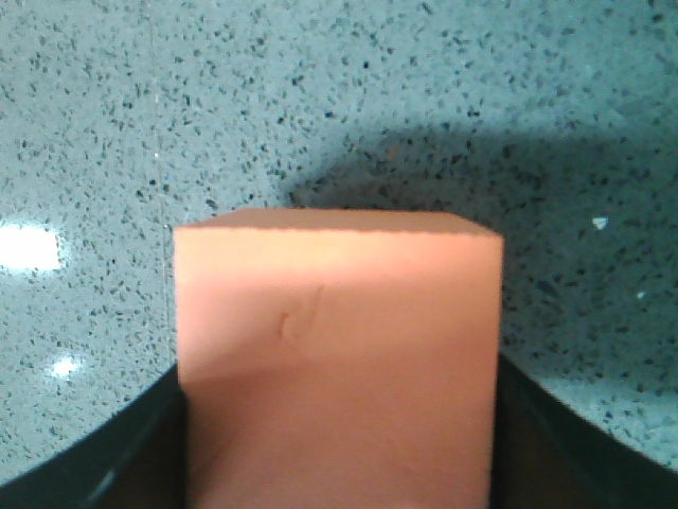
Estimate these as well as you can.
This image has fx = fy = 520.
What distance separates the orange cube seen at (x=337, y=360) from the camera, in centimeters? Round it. Approximately 10 centimeters.
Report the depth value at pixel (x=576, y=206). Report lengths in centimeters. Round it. Approximately 14 centimeters.
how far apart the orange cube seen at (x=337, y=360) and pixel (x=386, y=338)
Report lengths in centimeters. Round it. Approximately 1 centimeter.
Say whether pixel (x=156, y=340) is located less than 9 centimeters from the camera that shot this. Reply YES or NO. NO.
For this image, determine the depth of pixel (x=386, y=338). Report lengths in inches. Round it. Approximately 4 inches.
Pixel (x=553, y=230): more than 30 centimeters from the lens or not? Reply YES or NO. NO.
